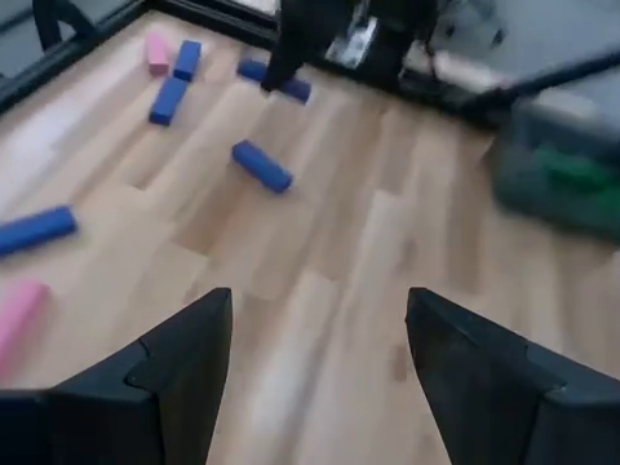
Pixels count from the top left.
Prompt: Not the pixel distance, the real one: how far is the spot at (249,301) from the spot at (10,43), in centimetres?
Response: Roughly 224 cm in a straight line.

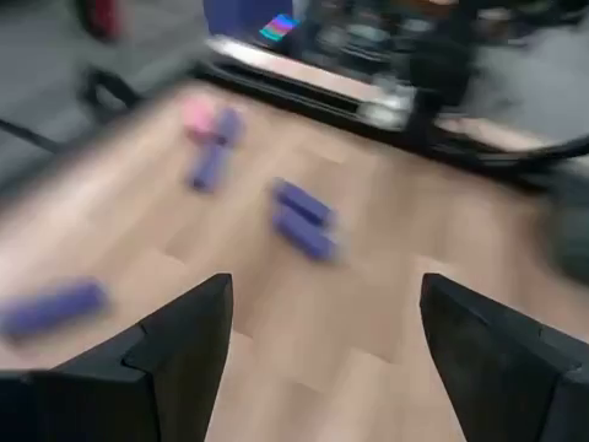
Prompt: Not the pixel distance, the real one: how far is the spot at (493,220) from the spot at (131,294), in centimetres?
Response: Roughly 44 cm in a straight line.

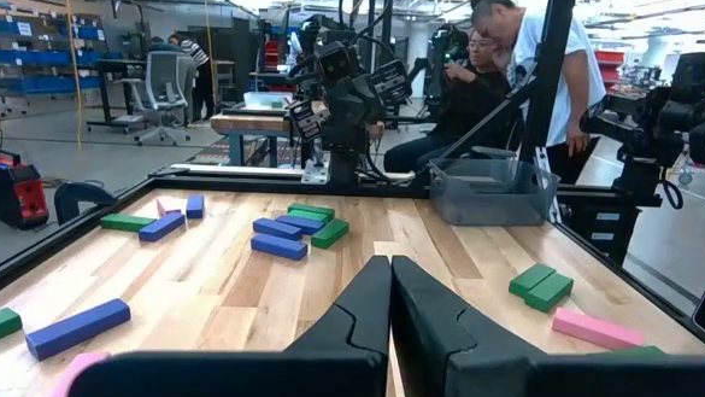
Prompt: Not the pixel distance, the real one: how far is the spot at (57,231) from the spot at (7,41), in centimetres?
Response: Roughly 506 cm in a straight line.

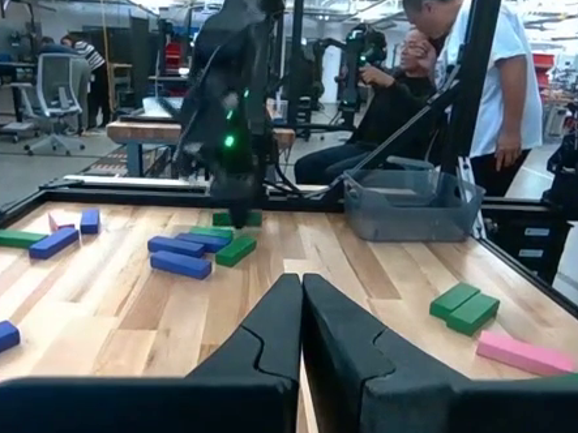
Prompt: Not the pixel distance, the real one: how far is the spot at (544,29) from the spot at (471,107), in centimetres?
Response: Roughly 447 cm in a straight line.

